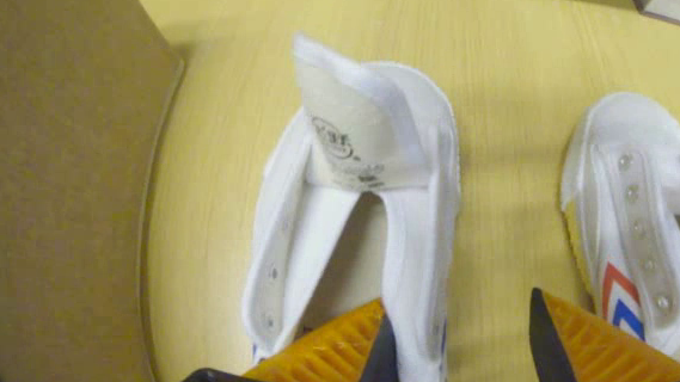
the bench seen at (500, 51) distance to camera - 23cm
depth of point (638, 180) - 13cm
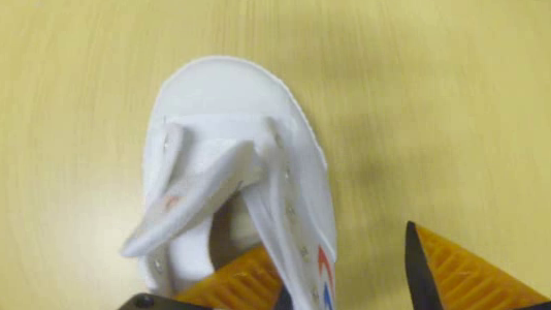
the yellow wooden table seen at (451, 110) distance to camera - 23cm
depth of point (138, 164) - 19cm
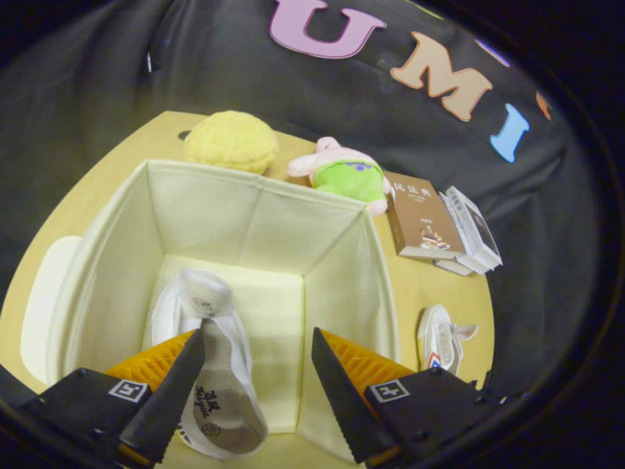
point (261, 154) distance to camera - 35cm
depth of the bench seen at (429, 289) - 46cm
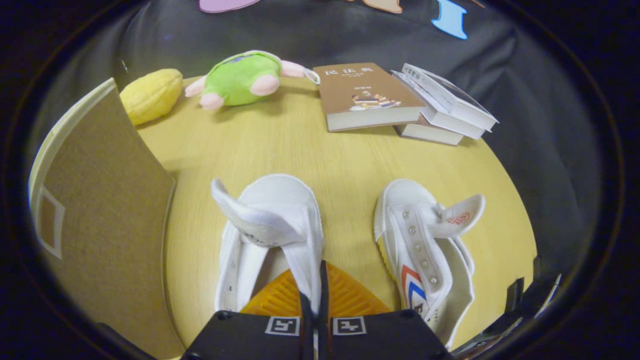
the brown book seen at (364, 94) distance to camera - 31cm
depth of point (464, 148) - 36cm
